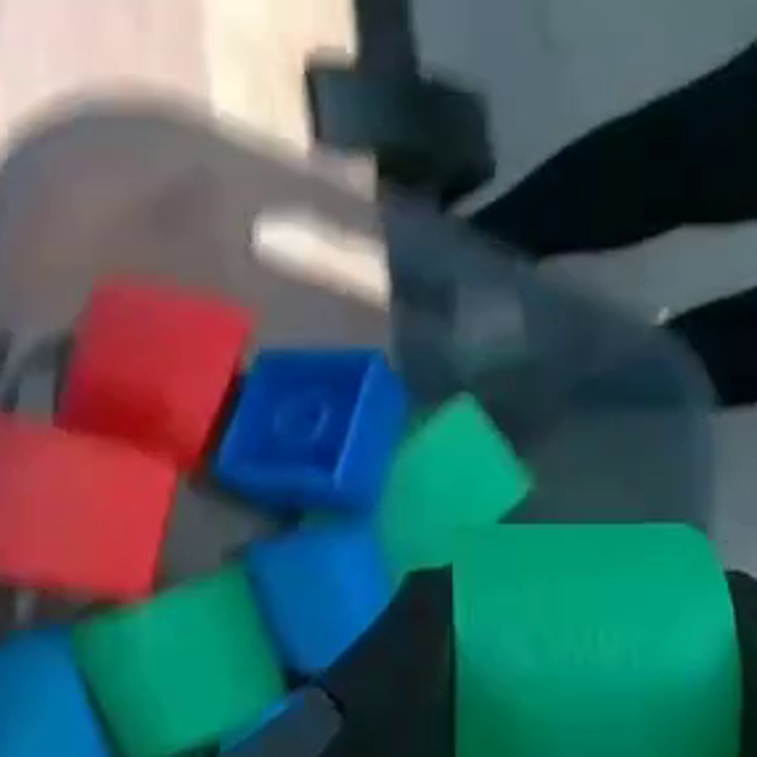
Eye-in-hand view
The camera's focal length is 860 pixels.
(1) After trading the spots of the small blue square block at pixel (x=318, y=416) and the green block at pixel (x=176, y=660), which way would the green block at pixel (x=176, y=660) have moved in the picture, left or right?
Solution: Right.
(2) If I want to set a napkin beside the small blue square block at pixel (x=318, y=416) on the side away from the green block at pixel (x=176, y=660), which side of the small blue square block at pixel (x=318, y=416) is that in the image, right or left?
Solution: Right.
